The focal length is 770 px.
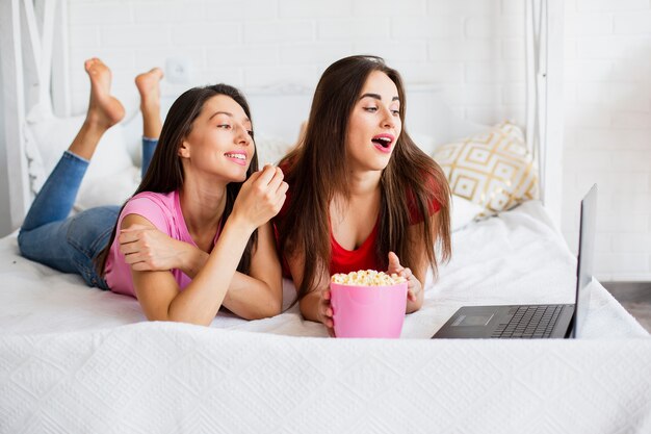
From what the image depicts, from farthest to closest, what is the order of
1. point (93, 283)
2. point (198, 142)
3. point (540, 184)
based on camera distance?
point (540, 184), point (93, 283), point (198, 142)

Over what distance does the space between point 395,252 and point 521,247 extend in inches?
22.0

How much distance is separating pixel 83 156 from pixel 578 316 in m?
1.41

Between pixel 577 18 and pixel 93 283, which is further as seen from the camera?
pixel 577 18

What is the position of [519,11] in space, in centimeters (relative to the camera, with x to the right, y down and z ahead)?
(71, -75, 281)

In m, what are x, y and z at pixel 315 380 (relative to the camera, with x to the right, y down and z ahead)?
(-0.01, 0.21, 0.97)

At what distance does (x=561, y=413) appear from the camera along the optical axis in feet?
3.06

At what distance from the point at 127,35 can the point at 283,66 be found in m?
0.60

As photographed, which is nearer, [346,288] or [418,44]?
[346,288]

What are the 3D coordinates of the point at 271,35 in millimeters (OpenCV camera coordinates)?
(-199, -674, 2863)

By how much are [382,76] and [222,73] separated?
150 centimetres

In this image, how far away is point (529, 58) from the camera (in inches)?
110

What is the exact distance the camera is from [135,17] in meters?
2.87

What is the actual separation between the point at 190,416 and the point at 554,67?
1.91m

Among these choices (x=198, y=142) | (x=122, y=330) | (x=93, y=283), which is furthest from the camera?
(x=93, y=283)

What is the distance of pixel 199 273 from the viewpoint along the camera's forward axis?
126cm

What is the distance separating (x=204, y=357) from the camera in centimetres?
99

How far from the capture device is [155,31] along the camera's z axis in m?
2.88

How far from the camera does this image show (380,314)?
1.14 m

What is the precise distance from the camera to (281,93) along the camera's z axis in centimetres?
285

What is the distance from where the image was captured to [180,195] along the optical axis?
4.94ft

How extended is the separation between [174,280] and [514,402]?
0.63 metres
